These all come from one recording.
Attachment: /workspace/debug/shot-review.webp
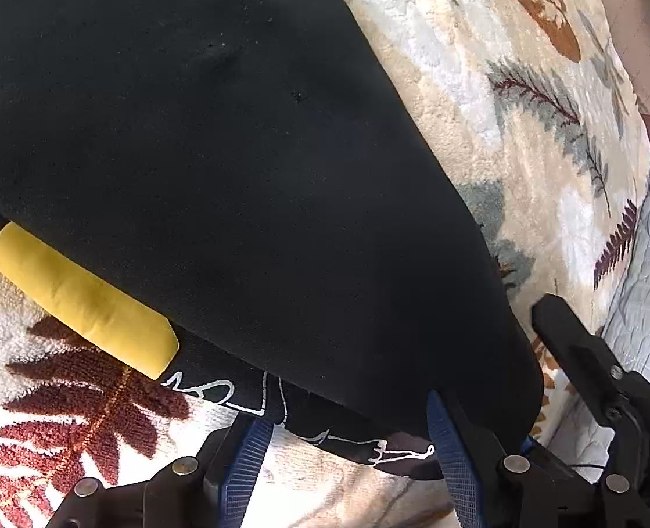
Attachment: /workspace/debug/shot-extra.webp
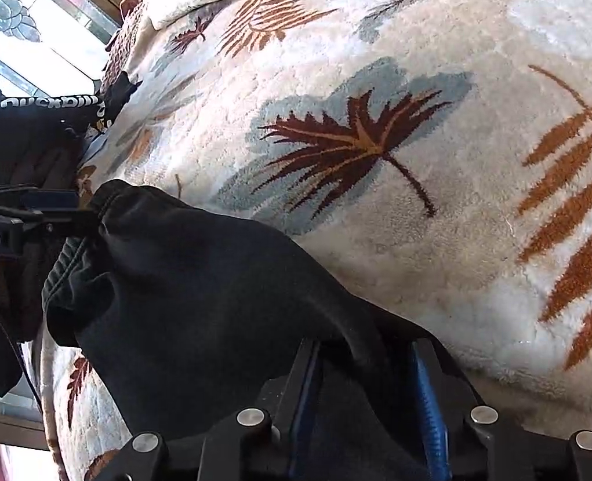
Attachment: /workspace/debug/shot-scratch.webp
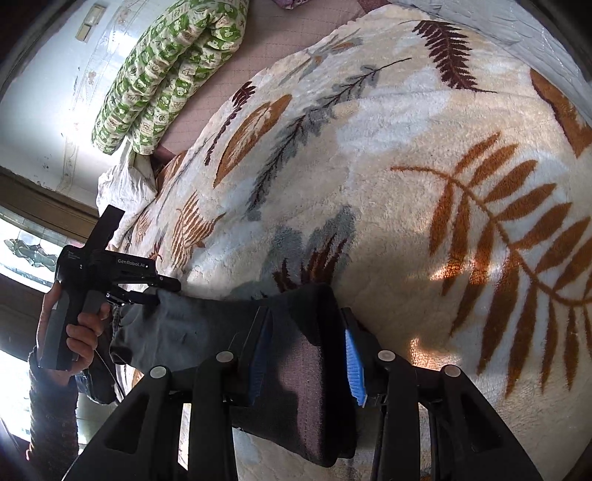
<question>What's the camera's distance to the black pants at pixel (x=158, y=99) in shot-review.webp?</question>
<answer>3.4 inches</answer>
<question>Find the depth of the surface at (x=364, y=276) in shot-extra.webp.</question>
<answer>6.0 inches</answer>
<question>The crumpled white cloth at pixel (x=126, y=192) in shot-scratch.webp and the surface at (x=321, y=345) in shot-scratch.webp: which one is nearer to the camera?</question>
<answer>The surface at (x=321, y=345) in shot-scratch.webp</answer>
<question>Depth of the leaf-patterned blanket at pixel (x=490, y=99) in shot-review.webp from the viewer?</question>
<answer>6.5 inches</answer>
